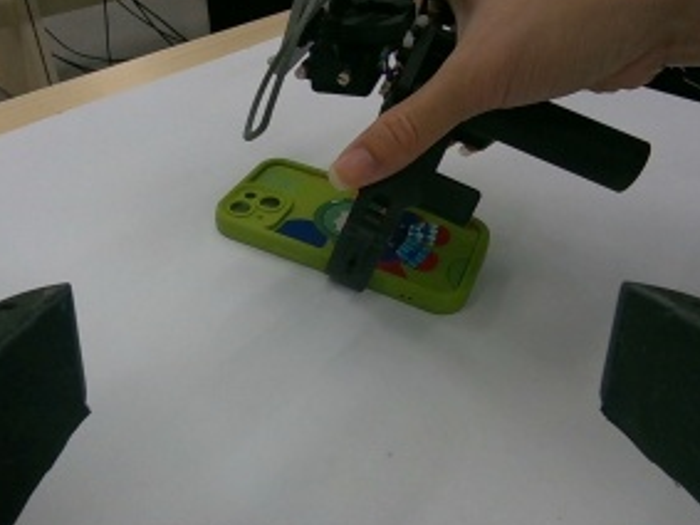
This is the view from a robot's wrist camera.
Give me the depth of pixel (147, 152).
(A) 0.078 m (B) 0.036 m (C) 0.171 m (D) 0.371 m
(D) 0.371 m
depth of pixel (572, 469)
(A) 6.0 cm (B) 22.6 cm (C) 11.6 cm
(B) 22.6 cm
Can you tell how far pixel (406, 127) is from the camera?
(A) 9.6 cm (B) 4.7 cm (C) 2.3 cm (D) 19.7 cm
(D) 19.7 cm
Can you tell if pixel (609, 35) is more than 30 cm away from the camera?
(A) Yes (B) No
(B) No
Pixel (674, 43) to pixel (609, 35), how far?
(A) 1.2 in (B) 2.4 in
(A) 1.2 in
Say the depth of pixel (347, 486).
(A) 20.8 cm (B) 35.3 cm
(A) 20.8 cm
